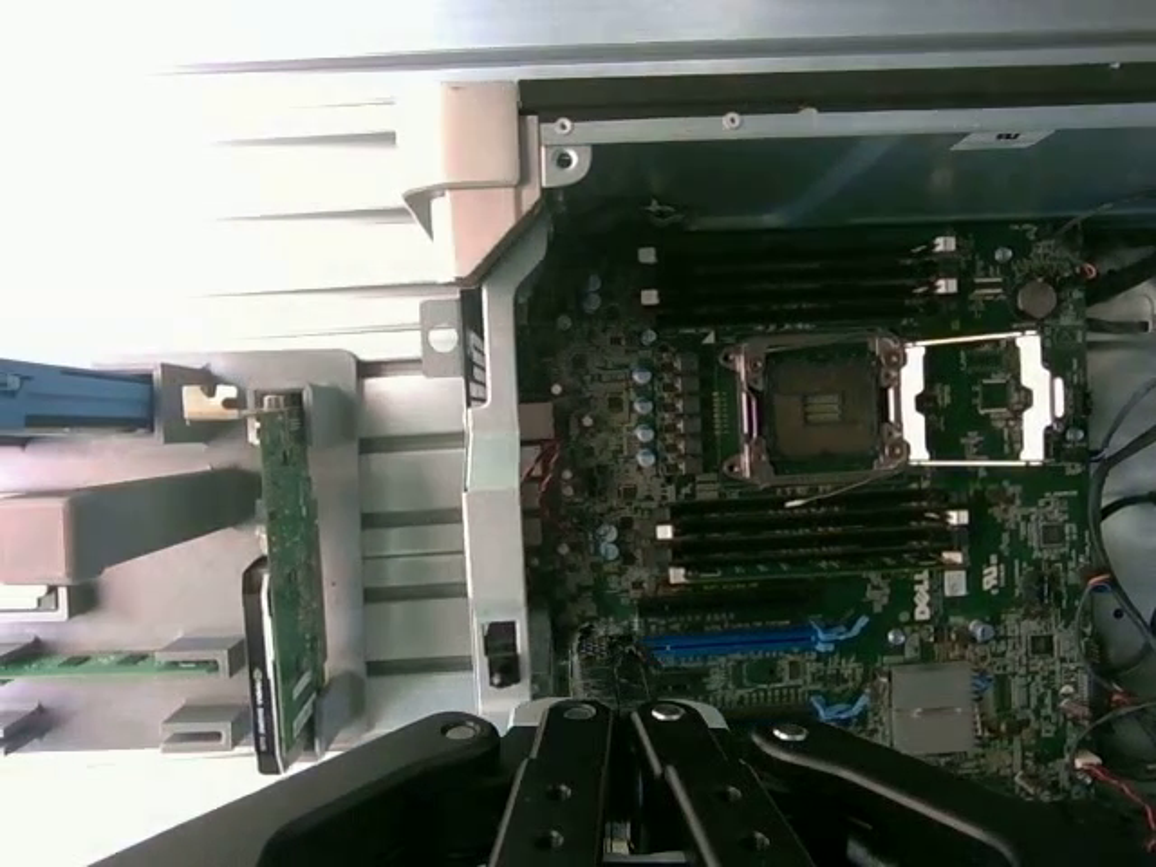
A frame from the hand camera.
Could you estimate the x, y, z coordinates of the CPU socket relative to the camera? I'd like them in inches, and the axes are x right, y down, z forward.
(4.8, -0.9, 14.2)
